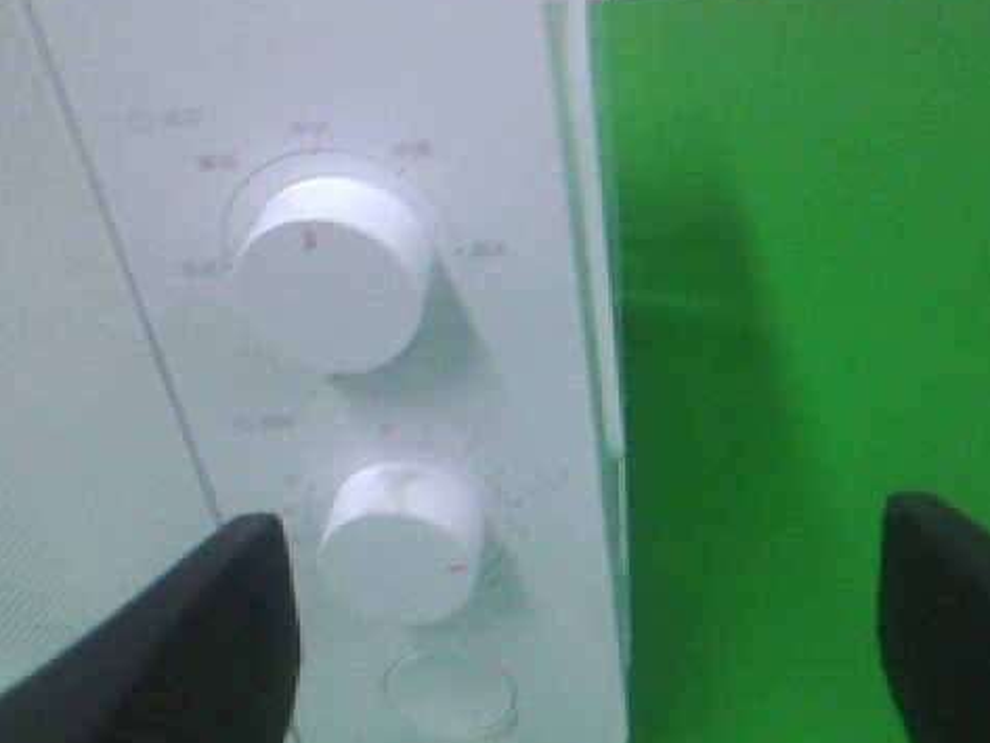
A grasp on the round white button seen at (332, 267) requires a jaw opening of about 35 millimeters.
